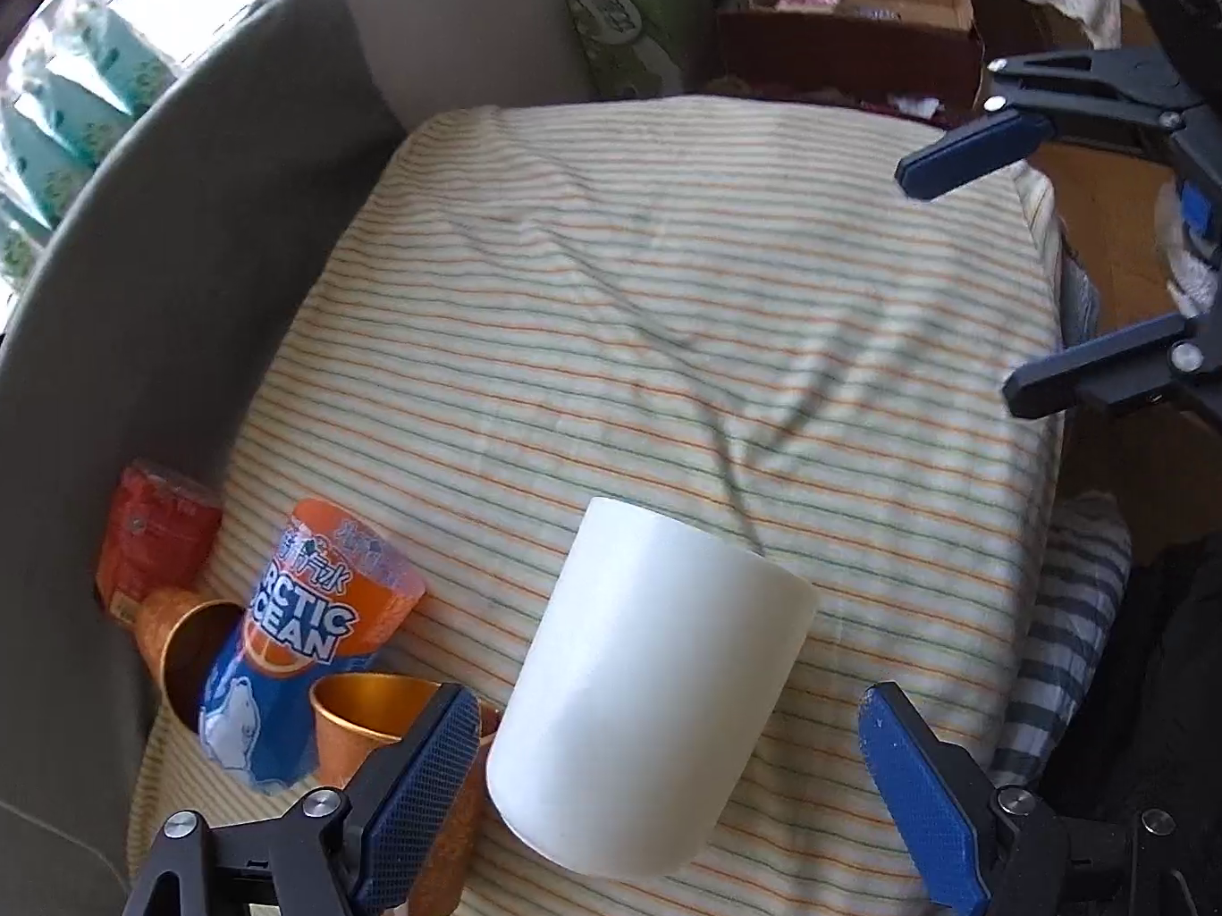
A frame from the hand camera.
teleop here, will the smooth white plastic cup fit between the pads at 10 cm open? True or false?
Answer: true
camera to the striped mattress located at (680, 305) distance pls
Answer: 22.8 cm
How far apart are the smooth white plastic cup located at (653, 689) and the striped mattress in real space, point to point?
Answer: 17.3 cm
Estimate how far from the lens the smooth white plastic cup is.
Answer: 12.5 cm
